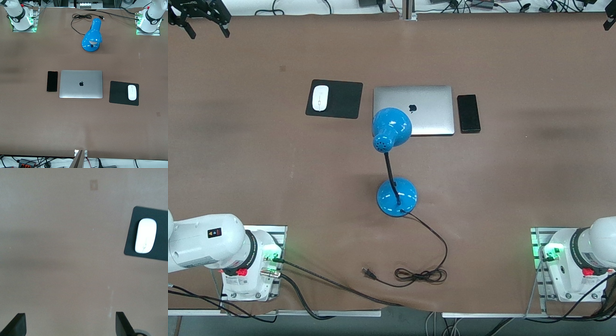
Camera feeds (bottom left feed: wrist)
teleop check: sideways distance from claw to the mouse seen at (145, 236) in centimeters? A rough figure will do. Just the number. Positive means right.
+21
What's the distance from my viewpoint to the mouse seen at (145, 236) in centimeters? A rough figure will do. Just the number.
48
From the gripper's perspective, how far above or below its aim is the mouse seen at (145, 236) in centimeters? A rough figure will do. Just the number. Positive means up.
+10
